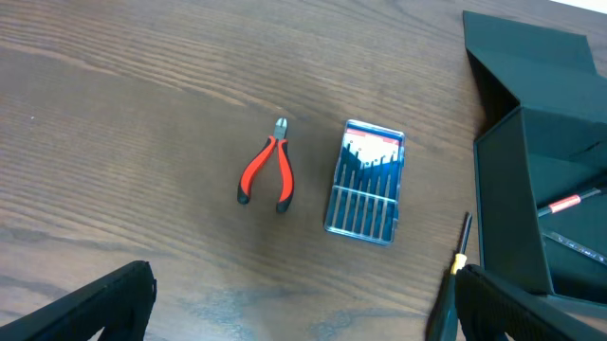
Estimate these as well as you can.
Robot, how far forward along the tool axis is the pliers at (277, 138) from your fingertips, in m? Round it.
0.26
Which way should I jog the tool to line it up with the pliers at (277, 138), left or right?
left
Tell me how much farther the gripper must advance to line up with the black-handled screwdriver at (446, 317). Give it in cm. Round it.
13
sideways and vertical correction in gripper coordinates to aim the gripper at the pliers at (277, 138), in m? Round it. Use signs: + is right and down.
-0.03, +0.05
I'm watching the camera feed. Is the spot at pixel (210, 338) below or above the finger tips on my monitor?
below
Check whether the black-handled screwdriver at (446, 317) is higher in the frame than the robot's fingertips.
no
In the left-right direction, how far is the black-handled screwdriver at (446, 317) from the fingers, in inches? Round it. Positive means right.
+5
